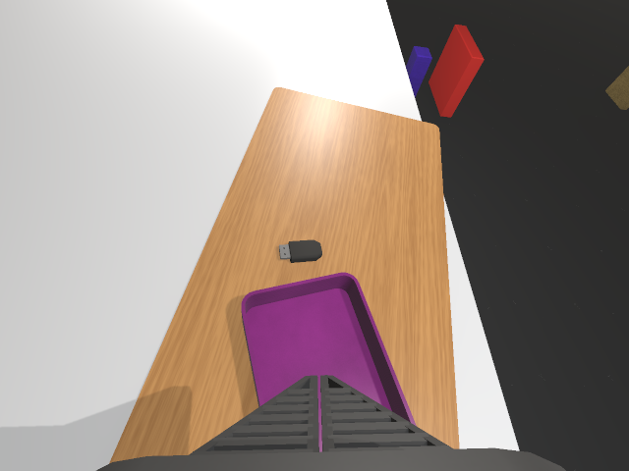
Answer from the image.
Aligning the fingers with pixel <409, 168>, as seen in the wrist camera, takes a vertical move of 97 mm up.
Only counting the approach direction, the plug is forward of the fingertip plane by 186 mm.
The tray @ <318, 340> is located 150 mm from the end effector's fingertips.
Taken left-right from the claw, the plug is located 14 mm to the left.
The lateral move that lines the hand up with pixel <259, 150> is 64 mm to the left.
The forward offset of pixel <409, 168> from the gripper's fingertips along the tool axis is 296 mm.
Relative to the end effector, pixel <40, 387> falls on the left.
In the gripper's forward direction, the gap from the tips to pixel <40, 387> measures 100 mm.
